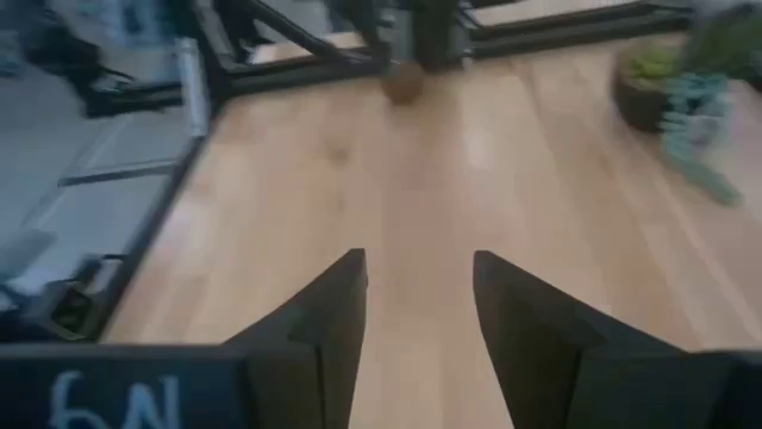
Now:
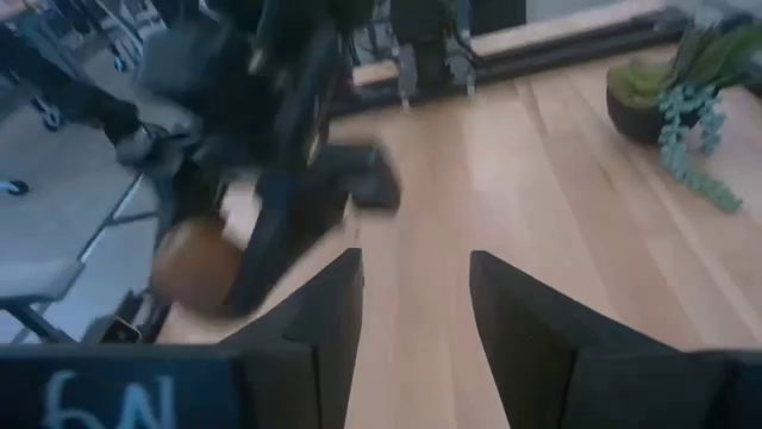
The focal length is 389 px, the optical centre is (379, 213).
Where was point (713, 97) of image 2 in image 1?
[719, 86]
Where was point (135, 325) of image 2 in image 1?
[91, 291]
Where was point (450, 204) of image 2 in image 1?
[441, 181]
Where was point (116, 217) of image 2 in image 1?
[75, 176]
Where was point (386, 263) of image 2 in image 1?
[370, 240]
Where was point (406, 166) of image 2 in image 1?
[395, 138]
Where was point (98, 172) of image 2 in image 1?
[59, 128]
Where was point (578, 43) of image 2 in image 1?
[580, 22]
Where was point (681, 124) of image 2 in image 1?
[687, 111]
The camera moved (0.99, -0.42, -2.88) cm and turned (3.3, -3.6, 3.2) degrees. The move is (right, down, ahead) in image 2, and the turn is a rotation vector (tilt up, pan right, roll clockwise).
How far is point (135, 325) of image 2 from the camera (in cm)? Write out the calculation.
Same point in image 1: (91, 291)
Lens distortion: small
Without the rotation = (91, 291) rotated by (-3.3, 3.6, -3.2) degrees = (129, 326)
Parallax in x = 129 - 135 = -6 px, too small to triangulate
Depth ≈ 42.5 cm
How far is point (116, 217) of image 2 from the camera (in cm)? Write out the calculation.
Same point in image 1: (75, 176)
Lens distortion: small
Without the rotation = (75, 176) rotated by (-3.3, 3.6, -3.2) degrees = (112, 215)
Parallax in x = 112 - 116 = -4 px, too small to triangulate
Depth ≈ 227.8 cm
